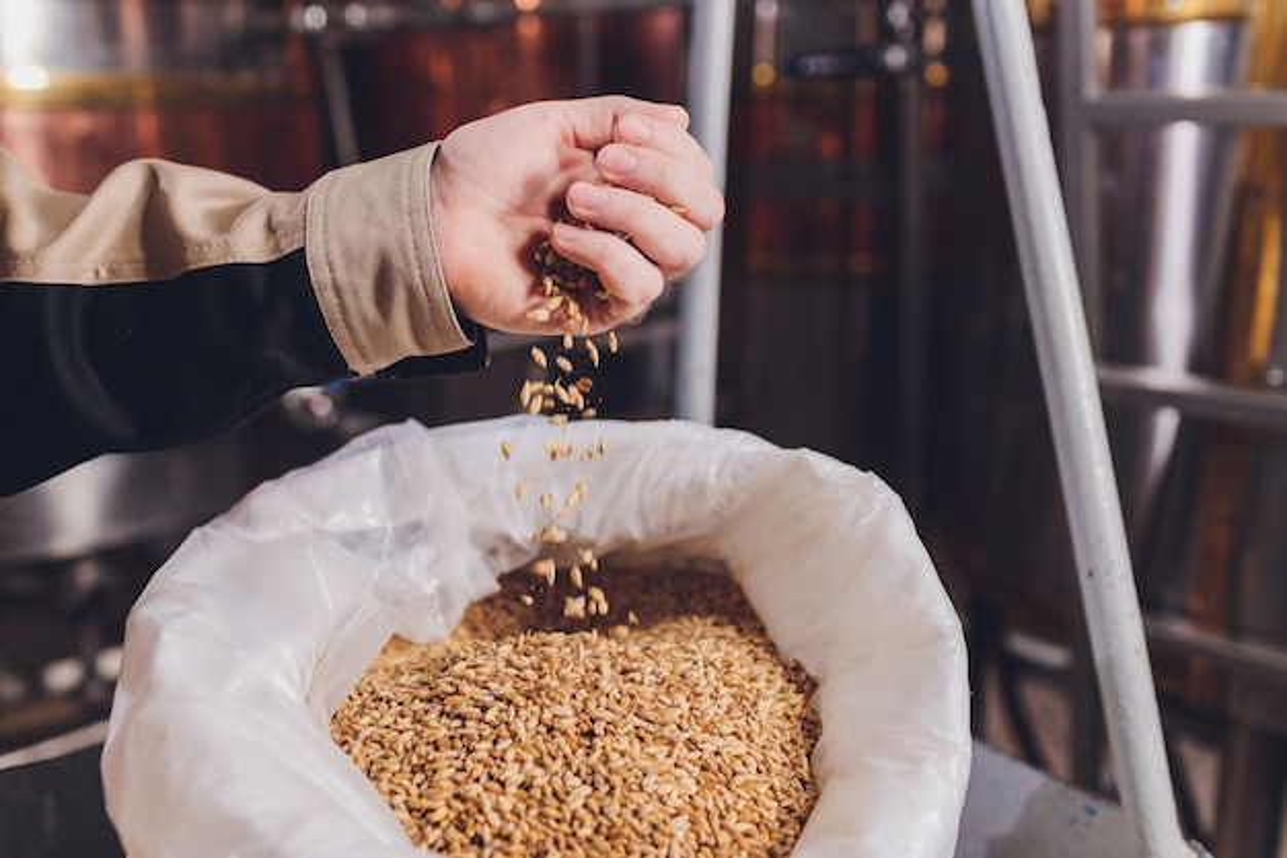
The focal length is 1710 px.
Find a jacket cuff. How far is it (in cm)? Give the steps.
Position in the image: (381, 262)
Edge pixels: (364, 163), (397, 361)
Apparent span = √((397 - 364)² + (361 - 163)²) = 201 px
True span ≈ 9.3 cm
Distance = focal length · true span / apparent span = 1710 · 9.3 / 201 = 79.1 cm
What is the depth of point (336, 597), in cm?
80.3
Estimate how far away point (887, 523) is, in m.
0.792
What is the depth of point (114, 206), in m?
0.821
